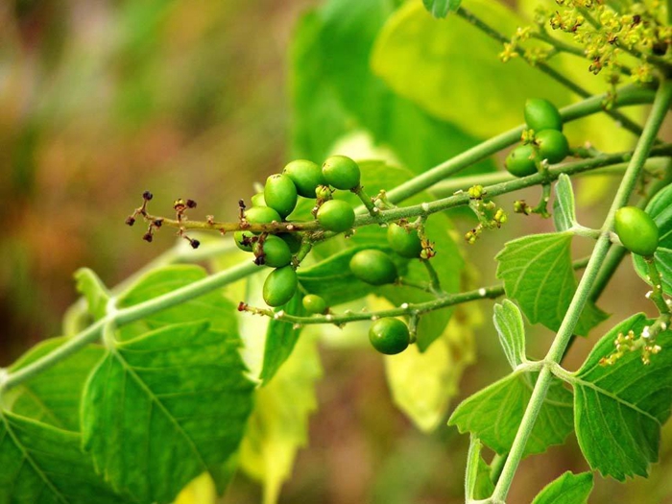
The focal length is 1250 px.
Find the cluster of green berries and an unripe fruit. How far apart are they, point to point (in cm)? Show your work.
Cluster of green berries: pixel (281, 209), depth ≈ 23.4 cm
Unripe fruit: pixel (636, 230), depth ≈ 22.6 cm
Gap in the image plane ≈ 6.5 cm
Depth gap = 23.4 − 22.6 = 0.8 cm
Total distance = √(gap in the image plane² + depth gap²) = √(6.5² + 0.8²) = 6.5 cm
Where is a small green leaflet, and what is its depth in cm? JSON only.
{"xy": [166, 408], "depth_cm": 29.5}
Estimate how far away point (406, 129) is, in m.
0.418
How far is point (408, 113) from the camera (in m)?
0.418
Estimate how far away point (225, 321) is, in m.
0.313
